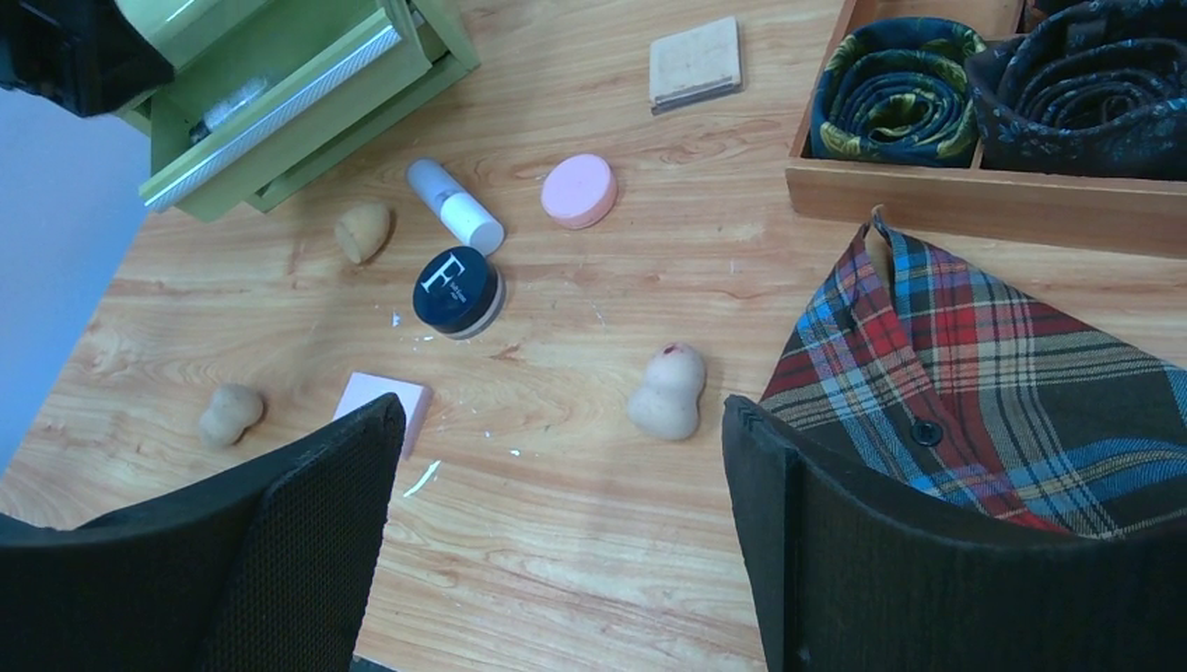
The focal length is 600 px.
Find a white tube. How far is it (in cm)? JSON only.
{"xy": [455, 206], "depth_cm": 45.2}
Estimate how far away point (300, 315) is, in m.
0.527
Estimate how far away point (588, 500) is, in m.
0.344
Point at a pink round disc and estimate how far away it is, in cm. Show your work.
Location: (578, 195)
Edges: (553, 218), (607, 164)
Size in pixels = sqrt((607 - 553)**2 + (218 - 164)**2) = 76 px
Physical size ~ 5.4 cm
Distance = focal length * physical size / size in pixels = 600 * 5.4 / 76 = 42.6 cm
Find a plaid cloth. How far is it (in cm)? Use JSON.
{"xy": [941, 377], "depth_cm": 28.4}
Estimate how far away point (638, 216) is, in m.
0.414
